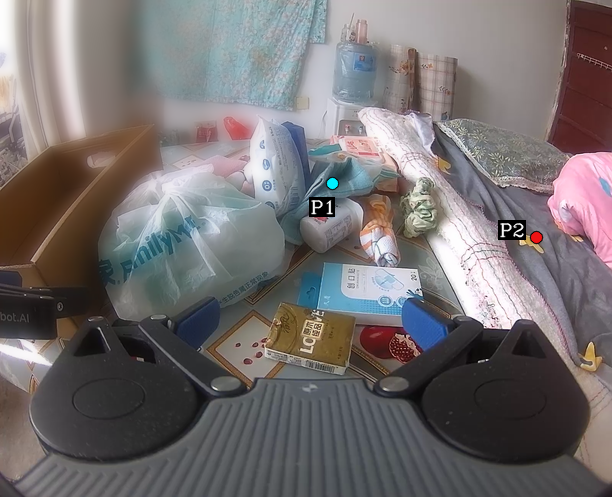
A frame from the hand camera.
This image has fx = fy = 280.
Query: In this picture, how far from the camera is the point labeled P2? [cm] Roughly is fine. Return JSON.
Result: {"value_cm": 40}
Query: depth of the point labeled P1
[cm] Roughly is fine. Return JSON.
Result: {"value_cm": 38}
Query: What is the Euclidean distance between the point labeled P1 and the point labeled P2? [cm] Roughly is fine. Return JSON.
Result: {"value_cm": 38}
